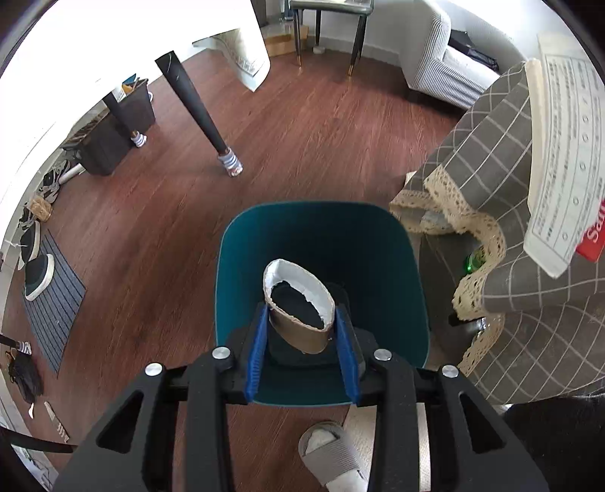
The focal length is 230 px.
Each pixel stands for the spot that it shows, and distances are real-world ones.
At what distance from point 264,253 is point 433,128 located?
0.955 m

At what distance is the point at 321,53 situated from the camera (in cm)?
113.7

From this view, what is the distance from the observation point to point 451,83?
0.660 meters

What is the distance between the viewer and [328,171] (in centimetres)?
66.6

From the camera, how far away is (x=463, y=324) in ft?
1.175

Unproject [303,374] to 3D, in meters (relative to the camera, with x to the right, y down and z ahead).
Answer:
(0.005, 0.216, 0.364)

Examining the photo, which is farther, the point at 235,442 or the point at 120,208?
the point at 120,208

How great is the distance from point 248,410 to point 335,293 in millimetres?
330

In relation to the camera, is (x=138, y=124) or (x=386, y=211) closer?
(x=386, y=211)

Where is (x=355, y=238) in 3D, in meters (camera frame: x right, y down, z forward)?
(0.082, -0.018, 0.344)

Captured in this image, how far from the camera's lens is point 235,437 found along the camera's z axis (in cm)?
37.8

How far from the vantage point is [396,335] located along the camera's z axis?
276 millimetres

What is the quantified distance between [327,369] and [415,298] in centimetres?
25.8

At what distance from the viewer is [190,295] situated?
508 millimetres

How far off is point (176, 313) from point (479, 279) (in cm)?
58.4

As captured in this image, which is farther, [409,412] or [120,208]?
[120,208]

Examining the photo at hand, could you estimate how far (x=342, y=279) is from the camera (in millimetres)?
495

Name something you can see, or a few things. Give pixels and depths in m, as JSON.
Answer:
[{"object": "teal plastic bin", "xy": [321, 242], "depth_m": 0.363}, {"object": "wooden floor", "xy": [302, 131], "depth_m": 0.744}]
